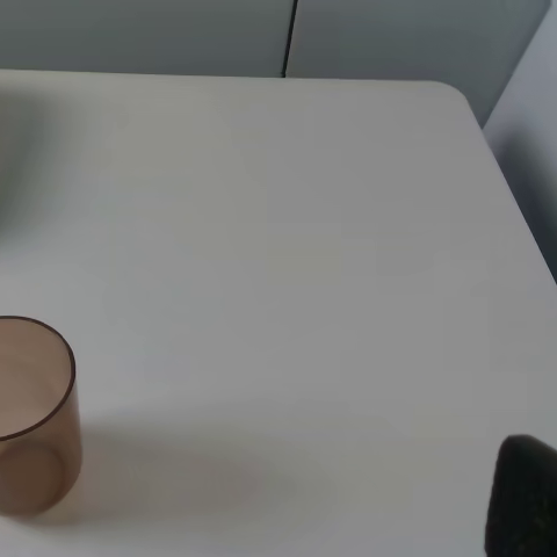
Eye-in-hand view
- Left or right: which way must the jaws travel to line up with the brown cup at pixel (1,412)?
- left
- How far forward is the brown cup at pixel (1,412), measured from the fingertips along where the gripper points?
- 23.2cm
